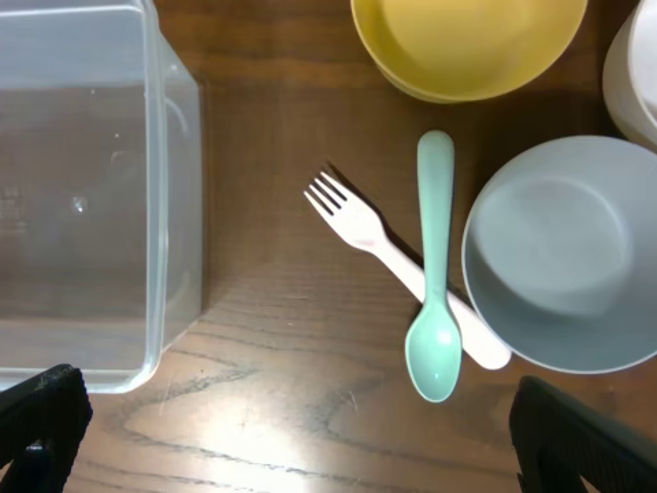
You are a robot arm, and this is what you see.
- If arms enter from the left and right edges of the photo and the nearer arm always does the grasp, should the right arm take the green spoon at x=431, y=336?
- yes
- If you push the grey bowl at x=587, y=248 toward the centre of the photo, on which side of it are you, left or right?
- right
